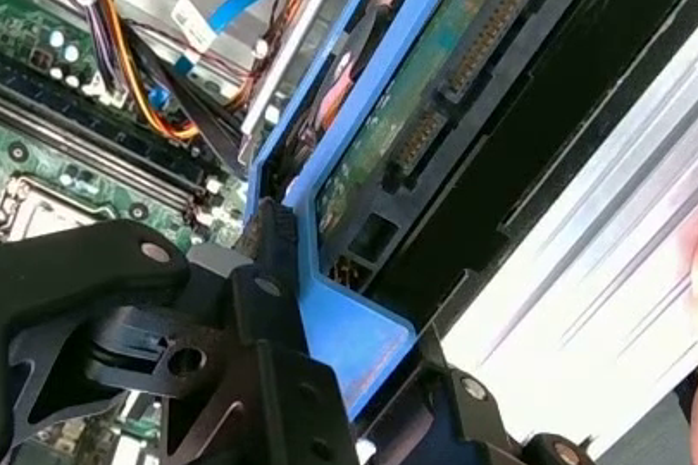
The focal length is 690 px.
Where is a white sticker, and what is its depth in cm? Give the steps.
Location: (188, 18)
Endpoints: (178, 3), (208, 47)
Size in pixels = √((208 - 178)² + (47 - 3)²) = 53 px
Actual size ≈ 2.5 cm
Distance from the camera = focal length × actual size / size in pixels = 690 × 2.5 / 53 = 32.5 cm
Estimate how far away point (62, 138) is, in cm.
37.6
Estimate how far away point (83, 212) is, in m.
0.404
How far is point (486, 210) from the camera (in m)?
0.141
